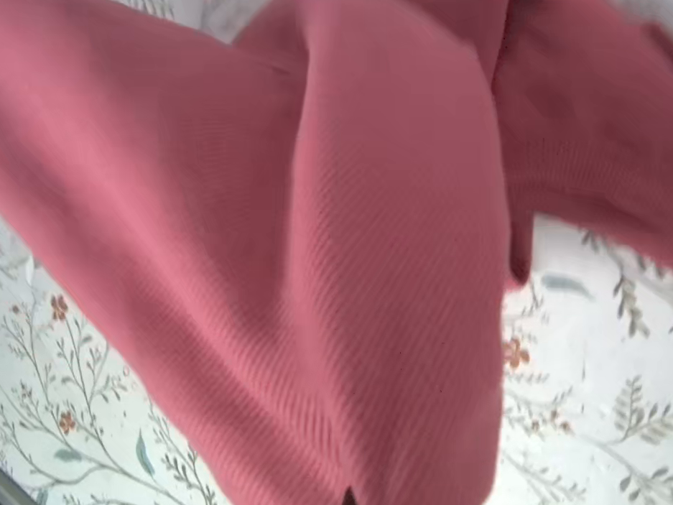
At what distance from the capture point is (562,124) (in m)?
0.202

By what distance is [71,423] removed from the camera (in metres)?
0.370

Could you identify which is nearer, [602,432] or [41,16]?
[41,16]

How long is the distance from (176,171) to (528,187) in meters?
0.152

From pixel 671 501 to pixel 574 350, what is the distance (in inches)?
2.71

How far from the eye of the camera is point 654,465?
0.198 meters

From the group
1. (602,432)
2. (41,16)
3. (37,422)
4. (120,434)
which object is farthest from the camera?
(37,422)

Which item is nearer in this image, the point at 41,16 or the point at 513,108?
the point at 41,16

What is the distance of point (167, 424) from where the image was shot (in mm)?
327

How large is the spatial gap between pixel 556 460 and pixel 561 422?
0.054 feet

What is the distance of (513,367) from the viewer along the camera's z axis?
0.227 metres

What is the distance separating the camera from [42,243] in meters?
0.153

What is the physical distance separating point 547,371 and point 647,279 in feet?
0.193

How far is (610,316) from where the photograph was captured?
0.207 m

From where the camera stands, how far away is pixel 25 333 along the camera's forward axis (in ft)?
1.306

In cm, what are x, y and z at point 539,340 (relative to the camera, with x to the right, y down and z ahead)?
(9.6, 3.9, 22.1)

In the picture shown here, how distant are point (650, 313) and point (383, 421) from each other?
0.568 ft

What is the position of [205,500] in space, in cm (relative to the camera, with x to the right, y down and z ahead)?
(-7.9, 14.3, 31.2)

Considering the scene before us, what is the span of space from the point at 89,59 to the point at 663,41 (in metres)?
0.219

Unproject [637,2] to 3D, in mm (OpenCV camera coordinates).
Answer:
(137, -106, 203)

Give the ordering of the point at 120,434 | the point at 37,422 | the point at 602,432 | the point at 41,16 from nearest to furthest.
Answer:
the point at 41,16, the point at 602,432, the point at 120,434, the point at 37,422

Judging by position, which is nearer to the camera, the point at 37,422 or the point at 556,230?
the point at 556,230

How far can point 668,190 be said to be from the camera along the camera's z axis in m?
0.183
